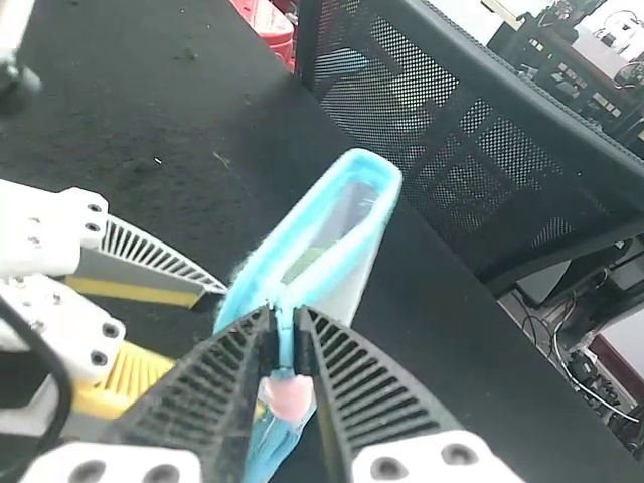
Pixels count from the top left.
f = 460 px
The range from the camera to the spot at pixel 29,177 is 36.9 centimetres.
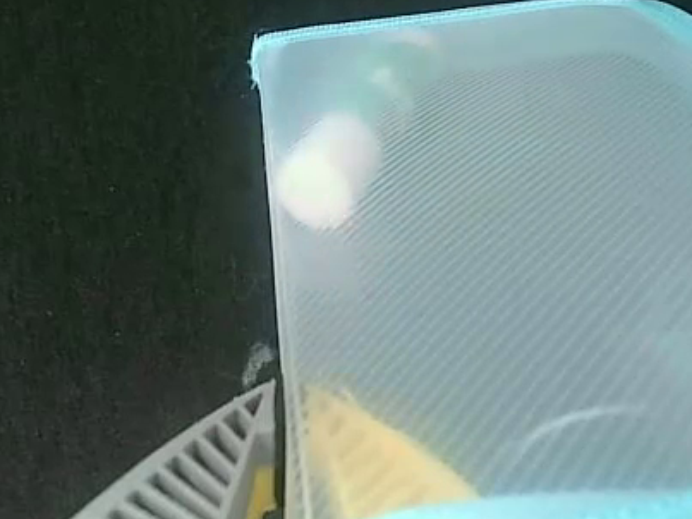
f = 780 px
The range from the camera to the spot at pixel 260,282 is 25.9 centimetres.
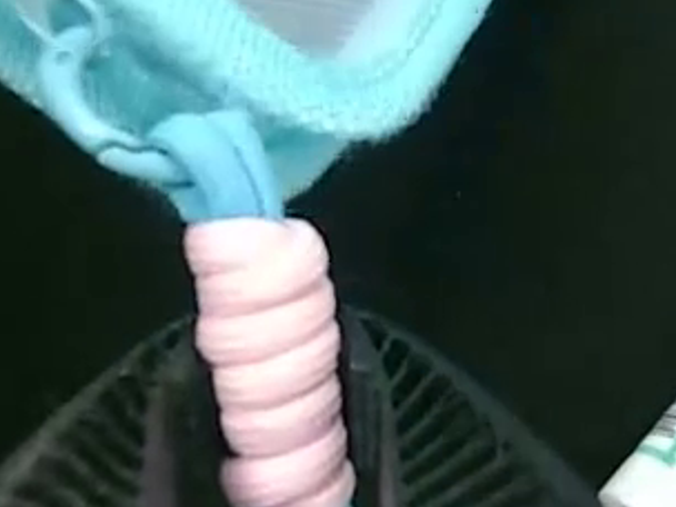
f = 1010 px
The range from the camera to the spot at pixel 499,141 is 23.0 centimetres.
